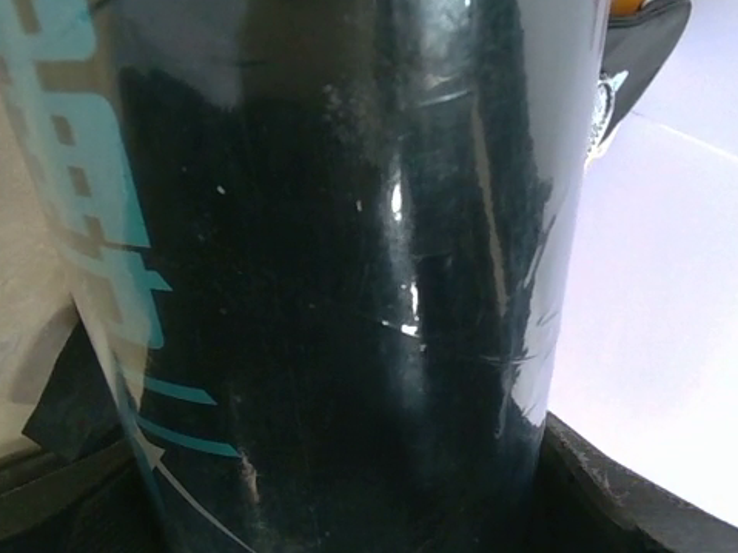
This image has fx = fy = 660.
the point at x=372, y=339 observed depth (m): 0.074
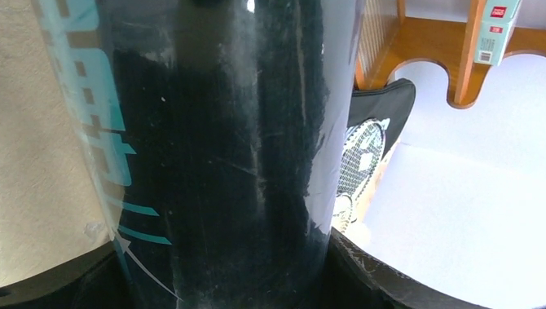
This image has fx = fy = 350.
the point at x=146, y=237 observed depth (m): 0.079
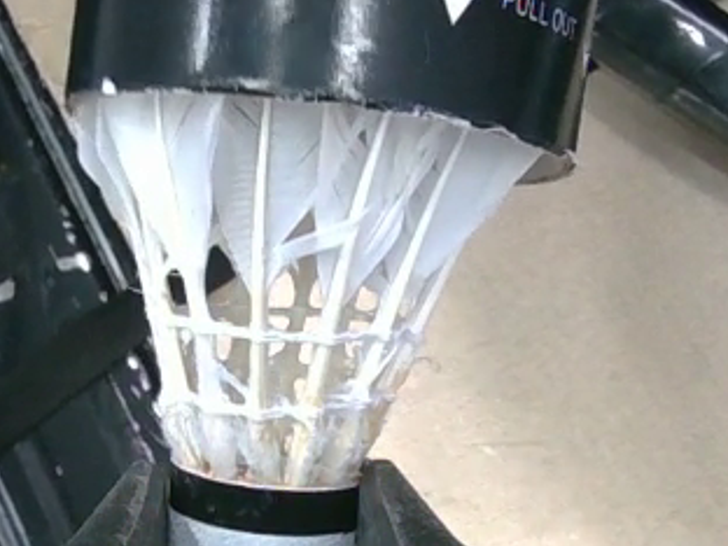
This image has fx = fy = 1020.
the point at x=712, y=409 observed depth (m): 0.257
